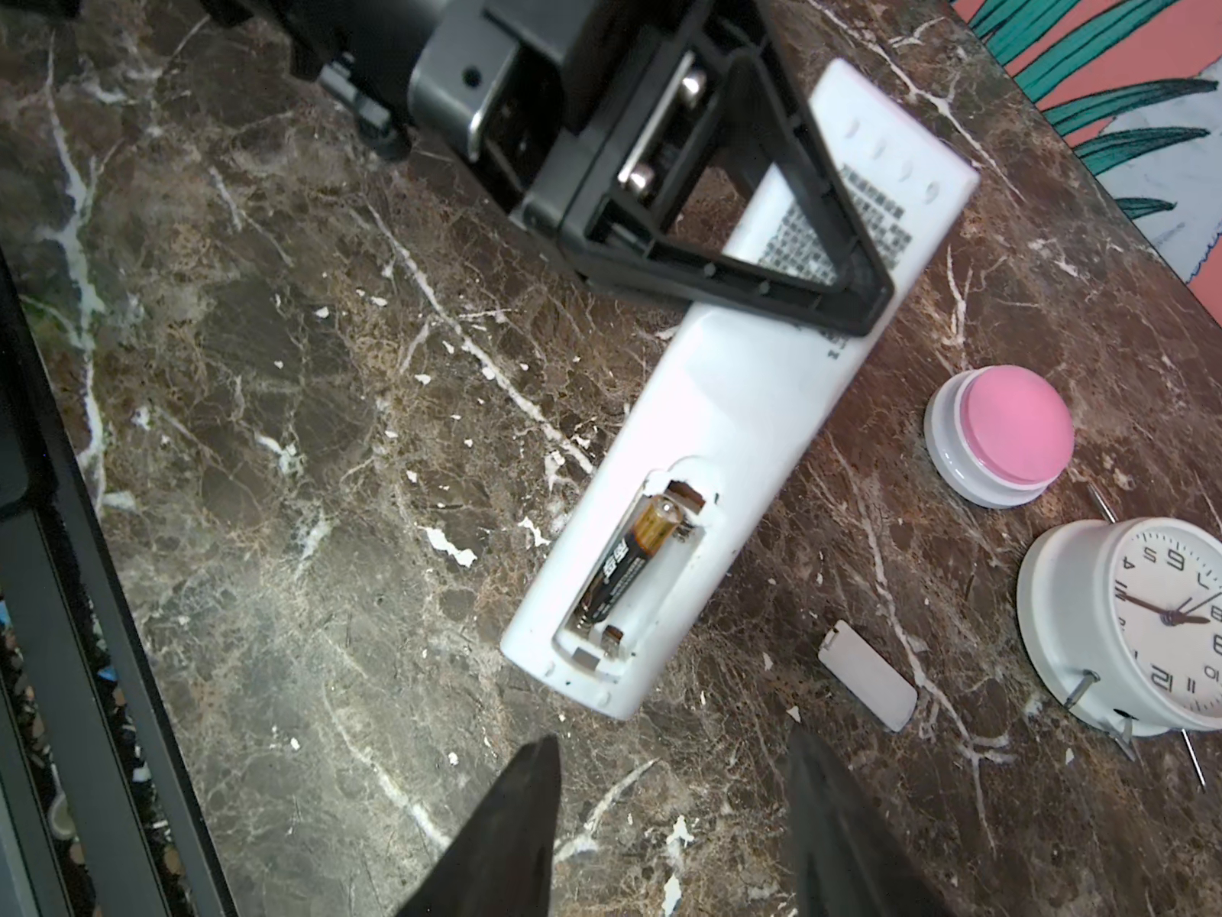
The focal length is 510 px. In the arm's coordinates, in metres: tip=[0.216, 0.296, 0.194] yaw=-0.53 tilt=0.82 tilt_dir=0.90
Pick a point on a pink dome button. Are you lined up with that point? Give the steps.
Pink dome button: pixel (1015, 418)
Where the gripper would land, going straight down: (633, 730)
Gap right in the picture ~ 0.233 m
Gap up in the picture ~ 0.149 m
Picture right, in the arm's axes = (cos(yaw), sin(yaw)) = (cos(-0.53), sin(-0.53)) = (0.863, -0.506)
Picture up, in the arm's axes = (-sin(yaw), cos(yaw)) = (0.506, 0.863)
Move = gap right * picture right + gap up * picture up = 0.233 * (0.863, -0.506) + 0.149 * (0.506, 0.863) = (0.276, 0.011) m
New position = tip + move = (0.216, 0.296) + (0.276, 0.011) = (0.492, 0.307) m
Distance to move = sqrt(0.276**2 + 0.011**2) = 0.276 m
Lined up (within 0.02 m)? 0.276 >= 0.02, so no
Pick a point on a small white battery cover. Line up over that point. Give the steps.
Small white battery cover: pixel (847, 654)
Where the gripper would land, going straight down: (633, 730)
Gap right in the picture ~ 0.124 m
Gap up in the picture ~ 0.023 m
Picture right, in the arm's axes = (cos(yaw), sin(yaw)) = (cos(-0.53), sin(-0.53)) = (0.863, -0.506)
Picture up, in the arm's axes = (-sin(yaw), cos(yaw)) = (0.506, 0.863)
Move = gap right * picture right + gap up * picture up = 0.124 * (0.863, -0.506) + 0.023 * (0.506, 0.863) = (0.119, -0.043) m
New position = tip + move = (0.216, 0.296) + (0.119, -0.043) = (0.335, 0.253) m
Distance to move = sqrt(0.119**2 + (-0.043)**2) = 0.127 m
Lined up before moving (within 0.02 m)? 0.127 >= 0.02, so no
